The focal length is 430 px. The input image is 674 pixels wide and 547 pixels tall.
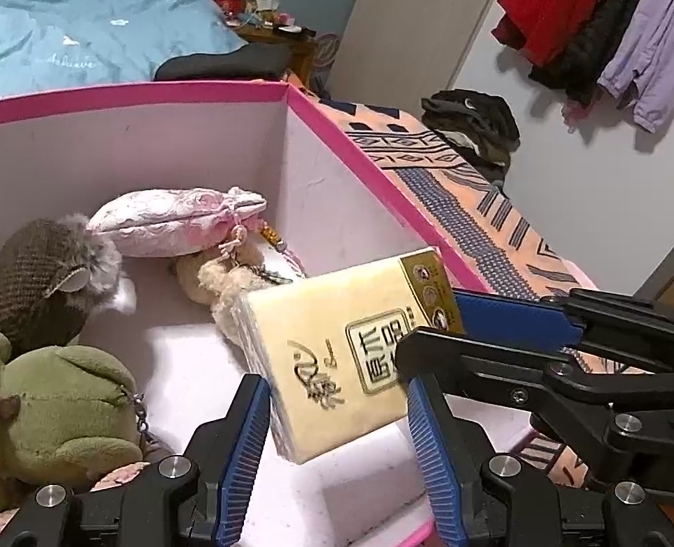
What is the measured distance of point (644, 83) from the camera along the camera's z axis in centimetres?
93.2

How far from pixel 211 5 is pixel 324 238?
1301mm

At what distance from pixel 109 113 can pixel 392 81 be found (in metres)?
1.968

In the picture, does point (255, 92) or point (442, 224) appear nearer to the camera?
point (255, 92)

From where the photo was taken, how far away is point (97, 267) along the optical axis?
16.0 cm

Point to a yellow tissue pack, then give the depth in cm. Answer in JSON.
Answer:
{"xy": [339, 350], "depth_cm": 12.2}

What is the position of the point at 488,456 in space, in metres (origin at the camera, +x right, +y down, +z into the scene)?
(0.032, 0.038, 0.080)

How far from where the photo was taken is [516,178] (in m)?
1.505

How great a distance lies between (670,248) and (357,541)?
4.523 feet

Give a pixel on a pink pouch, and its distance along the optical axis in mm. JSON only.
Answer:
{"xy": [178, 221], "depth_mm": 194}

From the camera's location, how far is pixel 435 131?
4.855 feet

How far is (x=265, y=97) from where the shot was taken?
0.780 ft

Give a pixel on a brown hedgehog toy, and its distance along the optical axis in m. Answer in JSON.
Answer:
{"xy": [42, 281], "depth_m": 0.139}

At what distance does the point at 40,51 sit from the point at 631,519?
37.64 inches

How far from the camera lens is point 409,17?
174.1 centimetres

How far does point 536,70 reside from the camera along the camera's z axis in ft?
4.266

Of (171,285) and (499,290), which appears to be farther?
(499,290)

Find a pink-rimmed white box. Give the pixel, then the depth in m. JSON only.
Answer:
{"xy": [60, 96], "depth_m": 0.166}

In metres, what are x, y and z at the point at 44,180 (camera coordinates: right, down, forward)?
(-0.159, -0.051, 0.189)

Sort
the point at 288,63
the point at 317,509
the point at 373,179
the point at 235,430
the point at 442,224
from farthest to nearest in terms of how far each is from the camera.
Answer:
1. the point at 288,63
2. the point at 442,224
3. the point at 373,179
4. the point at 317,509
5. the point at 235,430

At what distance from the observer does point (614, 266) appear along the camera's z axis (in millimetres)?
1234
